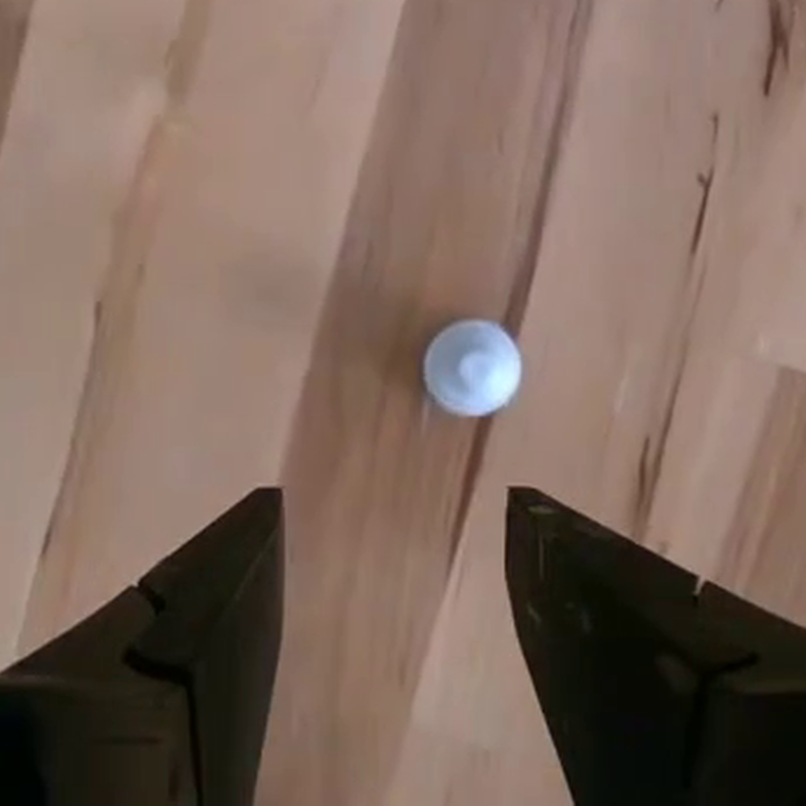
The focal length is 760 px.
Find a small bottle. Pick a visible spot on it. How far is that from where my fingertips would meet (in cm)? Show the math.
Where the fingertips would meet: at (401, 519), depth ≈ 10.9 cm
Small bottle: at (470, 365), depth ≈ 13.6 cm
Ahead = object depth - fingertip depth = 13.6 - 10.9 = 2.7 cm
Right of the fingertips ≈ 1.5 cm
Down from the fingertips ≈ -2.3 cm
Total distance = √(ahead² + right² + down²) = √(2.7² + 1.5² + (-2.3)²) = 3.9 cm
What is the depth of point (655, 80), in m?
0.166
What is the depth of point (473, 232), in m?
0.172
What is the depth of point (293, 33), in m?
0.176
